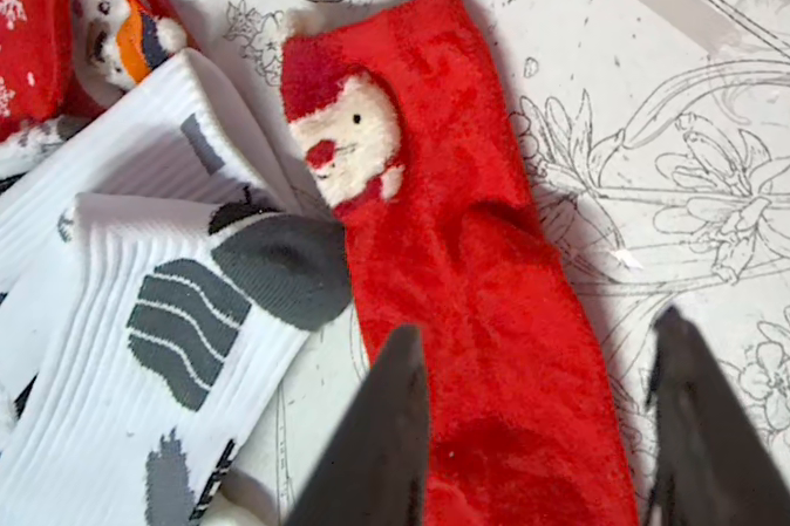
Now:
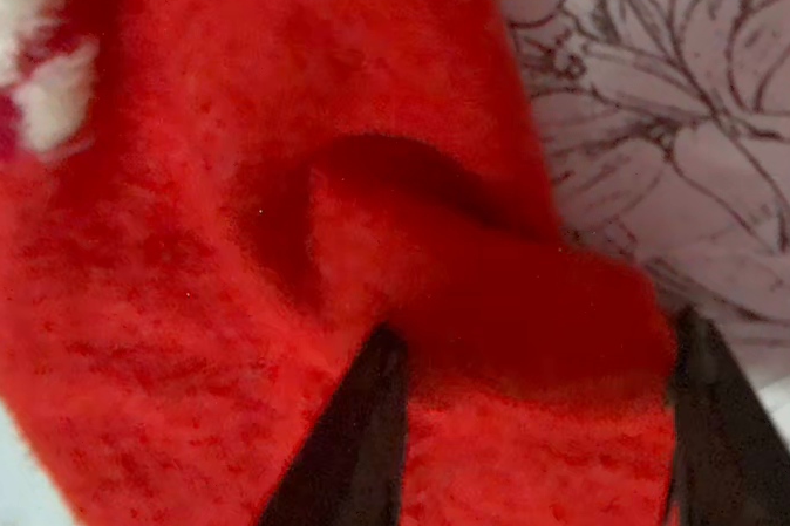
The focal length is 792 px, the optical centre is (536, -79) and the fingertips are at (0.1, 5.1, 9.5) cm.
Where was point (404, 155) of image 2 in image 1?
[490, 203]
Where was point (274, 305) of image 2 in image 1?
[448, 268]
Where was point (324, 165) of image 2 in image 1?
[469, 210]
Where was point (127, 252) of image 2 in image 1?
[404, 245]
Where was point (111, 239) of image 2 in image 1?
[399, 243]
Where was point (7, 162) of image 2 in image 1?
[375, 202]
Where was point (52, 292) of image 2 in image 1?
[380, 257]
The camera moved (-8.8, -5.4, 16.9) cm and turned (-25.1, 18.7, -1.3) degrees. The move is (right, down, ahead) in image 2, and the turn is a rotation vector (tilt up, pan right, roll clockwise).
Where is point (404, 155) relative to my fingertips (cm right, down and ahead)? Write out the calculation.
Match in image 1: (490, 203)
Lens distortion: small, but non-square pixels can throw off triangulation
Depth by eye ≈ 8.4 cm
Right of the camera ≈ -1.4 cm
Down from the camera ≈ 2.3 cm
Offset = (right, down, depth) - fingertips = (-1.4, 2.3, 8.4) - (0.1, 5.1, 9.5) = (-1.5, -2.8, -1.1) cm
Would the fingertips close on that exact spot? no
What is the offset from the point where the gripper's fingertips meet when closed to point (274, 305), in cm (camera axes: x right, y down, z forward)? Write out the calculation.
Match in image 1: (448, 268)
Lens distortion: small, but non-square pixels can throw off triangulation
Depth by eye ≈ 8.9 cm
Right of the camera ≈ -2.9 cm
Down from the camera ≈ 4.0 cm
Offset = (right, down, depth) - fingertips = (-2.9, 4.0, 8.9) - (0.1, 5.1, 9.5) = (-3.0, -1.1, -0.6) cm
Would the fingertips close on that exact spot? maybe
